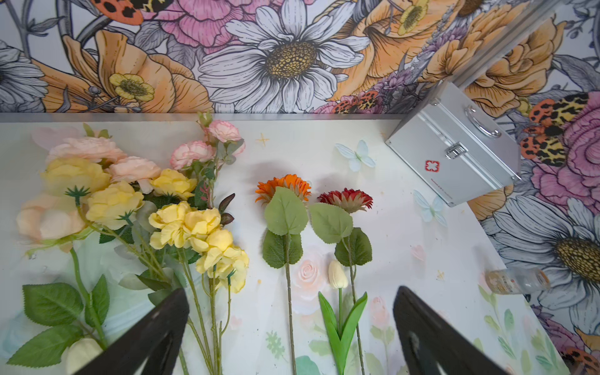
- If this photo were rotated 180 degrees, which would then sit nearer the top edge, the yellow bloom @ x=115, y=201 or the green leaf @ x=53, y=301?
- The green leaf
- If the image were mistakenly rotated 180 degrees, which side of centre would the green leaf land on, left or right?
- Right
